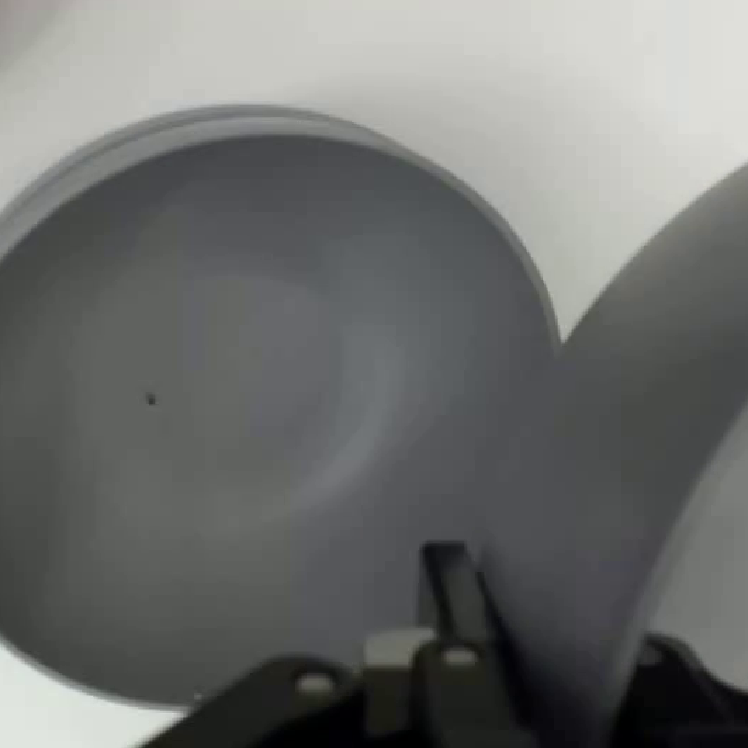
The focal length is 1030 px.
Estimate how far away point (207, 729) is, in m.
0.112
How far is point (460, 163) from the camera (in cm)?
33.3
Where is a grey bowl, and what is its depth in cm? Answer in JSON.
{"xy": [246, 340], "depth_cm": 32.5}
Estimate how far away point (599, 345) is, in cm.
13.9
